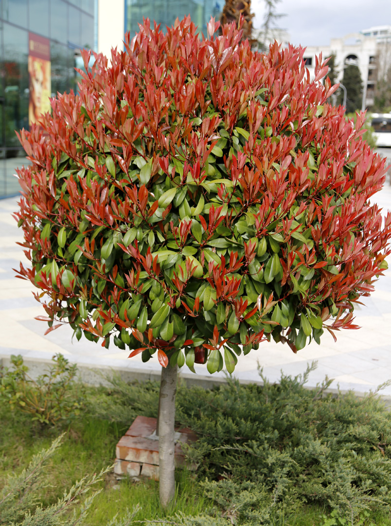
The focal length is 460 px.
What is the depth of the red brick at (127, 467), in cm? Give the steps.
Endpoints: (114, 466), (140, 470)
Actual size ≈ 19.7 cm
Size in pixels = √((140 - 114)² + (470 - 466)²) = 26 px
Distance from the camera = focal length · actual size / size in pixels = 460 · 19.7 / 26 = 348.5 cm
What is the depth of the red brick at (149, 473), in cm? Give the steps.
Endpoints: (141, 470), (159, 474)
Actual size ≈ 13.5 cm
Size in pixels = √((159 - 141)² + (474 - 470)²) = 18 px
Distance from the camera = focal length · actual size / size in pixels = 460 · 13.5 / 18 = 345.0 cm
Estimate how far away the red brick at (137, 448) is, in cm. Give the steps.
Endpoints: (116, 446), (158, 452)
Actual size ≈ 31.3 cm
Size in pixels = √((158 - 116)² + (452 - 446)²) = 42 px
Distance from the camera = focal length · actual size / size in pixels = 460 · 31.3 / 42 = 342.8 cm
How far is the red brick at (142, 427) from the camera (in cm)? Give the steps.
Endpoints: (127, 430), (155, 430)
Actual size ≈ 22.2 cm
Size in pixels = 155 - 127 = 28 px
Distance from the camera = focal length · actual size / size in pixels = 460 · 22.2 / 28 = 364.7 cm
